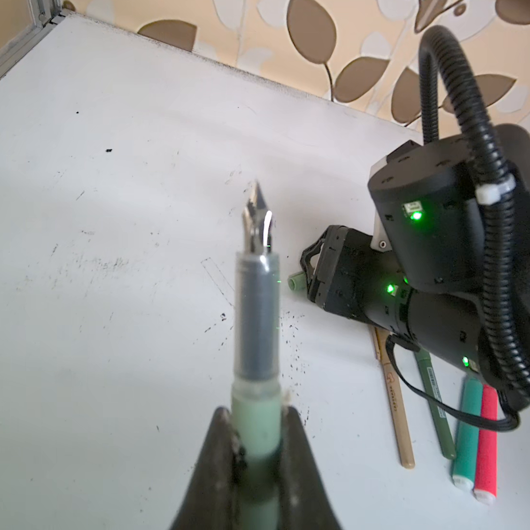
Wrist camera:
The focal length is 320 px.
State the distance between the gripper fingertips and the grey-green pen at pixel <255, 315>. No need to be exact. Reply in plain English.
The distance from the fingertips to the grey-green pen at pixel <255, 315> is 0.04 metres.
